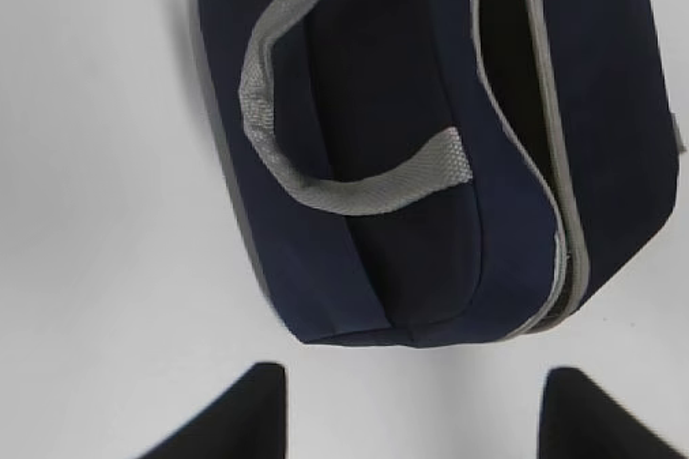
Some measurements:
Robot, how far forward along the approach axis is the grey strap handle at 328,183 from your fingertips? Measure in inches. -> around 7.2 inches
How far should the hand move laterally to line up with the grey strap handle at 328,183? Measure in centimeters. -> left: 3.8 centimeters
